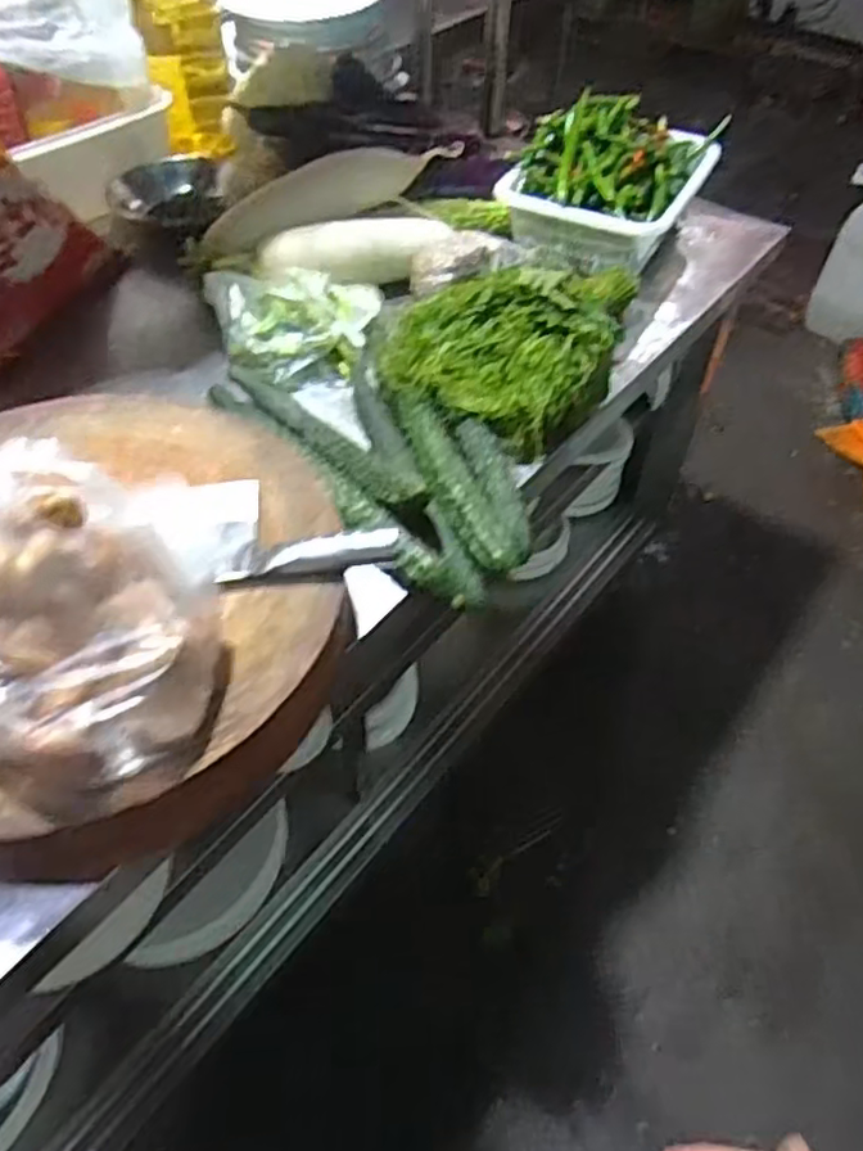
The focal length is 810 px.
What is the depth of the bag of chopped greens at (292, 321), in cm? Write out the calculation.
Edges: (206, 302), (382, 300)
True size ≈ 20.6 cm
Size in the image = √((382 − 206)² + (302 − 300)²) = 176 px
Depth = focal length × true size ÷ size in the image = 810 × 20.6 ÷ 176 = 94.8 cm
